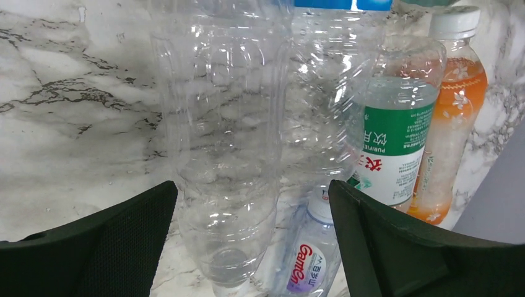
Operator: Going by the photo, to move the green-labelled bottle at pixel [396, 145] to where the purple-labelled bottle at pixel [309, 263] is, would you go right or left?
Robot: Left
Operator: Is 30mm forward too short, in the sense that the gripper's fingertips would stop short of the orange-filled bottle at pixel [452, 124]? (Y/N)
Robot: Y
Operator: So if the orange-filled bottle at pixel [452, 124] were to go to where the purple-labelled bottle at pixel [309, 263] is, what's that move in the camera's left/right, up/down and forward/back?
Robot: Left 113mm; down 119mm; forward 17mm
